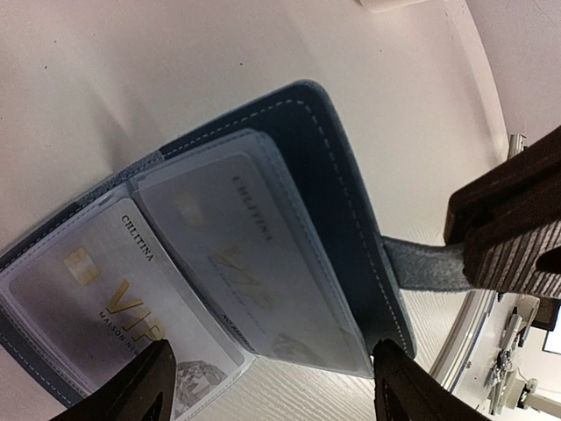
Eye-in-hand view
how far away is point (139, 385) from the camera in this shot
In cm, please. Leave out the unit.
7
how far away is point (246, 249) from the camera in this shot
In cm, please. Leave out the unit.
8
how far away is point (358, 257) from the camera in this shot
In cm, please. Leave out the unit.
7
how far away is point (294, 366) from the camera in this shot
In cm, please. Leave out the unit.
15
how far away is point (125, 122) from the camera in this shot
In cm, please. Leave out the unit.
10
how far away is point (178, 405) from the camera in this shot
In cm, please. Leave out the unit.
10
